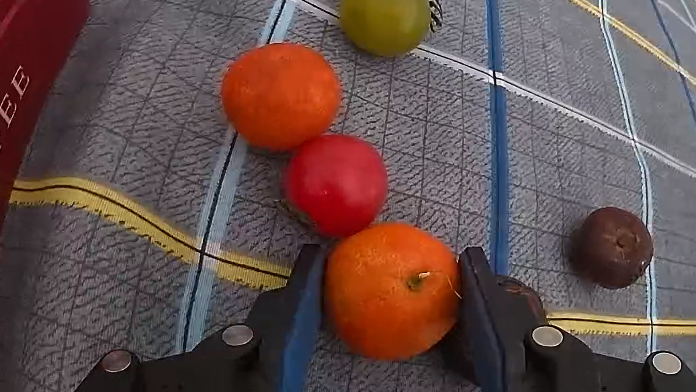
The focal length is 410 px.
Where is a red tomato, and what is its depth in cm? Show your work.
Position in the image: (335, 184)
Endpoints: (299, 148), (376, 217)
Apparent span = √((376 − 299)² + (217 − 148)²) = 103 px
Real span ≈ 3.0 cm
Depth = focal length × real span / apparent span = 410 × 3.0 / 103 = 11.9 cm
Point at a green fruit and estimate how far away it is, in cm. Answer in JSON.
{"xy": [384, 21], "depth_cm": 14.9}
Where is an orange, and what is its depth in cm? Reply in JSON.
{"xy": [392, 288], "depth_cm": 10.1}
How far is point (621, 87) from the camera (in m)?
0.237
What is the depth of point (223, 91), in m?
0.120
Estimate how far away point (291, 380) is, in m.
0.069
